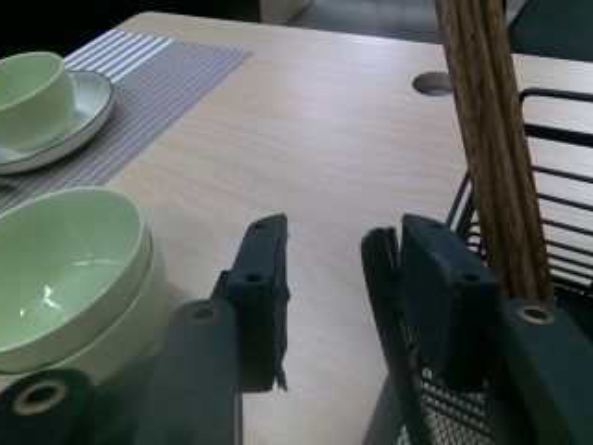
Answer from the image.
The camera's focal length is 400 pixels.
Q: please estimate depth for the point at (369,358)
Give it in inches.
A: Maybe 9.8 in.
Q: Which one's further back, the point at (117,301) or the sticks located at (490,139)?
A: The point at (117,301) is more distant.
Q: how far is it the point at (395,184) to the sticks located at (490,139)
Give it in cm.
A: Just about 18.1 cm.
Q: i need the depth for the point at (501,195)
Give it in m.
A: It's 0.165 m away.
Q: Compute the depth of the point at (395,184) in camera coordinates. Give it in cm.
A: About 34.3 cm.
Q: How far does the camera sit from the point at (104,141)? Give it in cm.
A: The depth is 45.5 cm.
